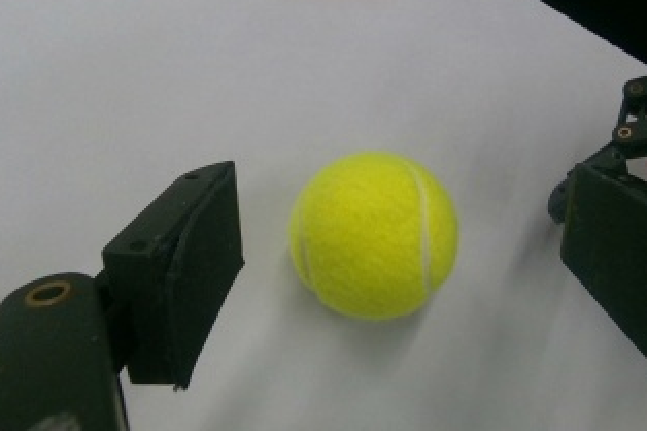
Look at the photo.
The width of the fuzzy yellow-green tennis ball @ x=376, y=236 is 0.061 meters.
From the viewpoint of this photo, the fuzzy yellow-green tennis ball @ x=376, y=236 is 0.150 meters away.
